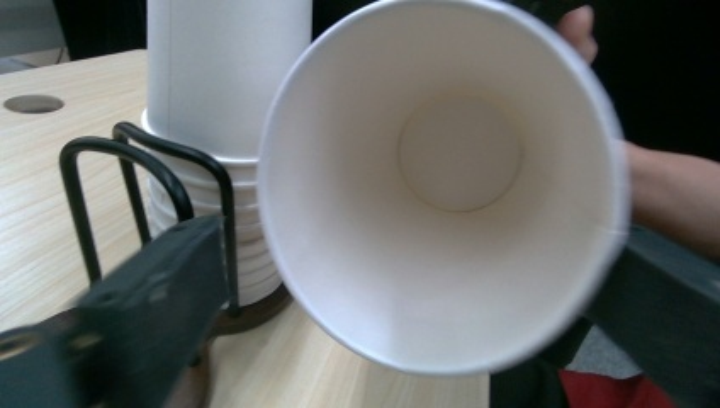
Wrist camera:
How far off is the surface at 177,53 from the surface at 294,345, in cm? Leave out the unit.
18.3
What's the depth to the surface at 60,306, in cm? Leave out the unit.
22.7
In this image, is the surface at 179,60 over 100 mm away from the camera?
Yes
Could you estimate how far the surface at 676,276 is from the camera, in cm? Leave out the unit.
6.4
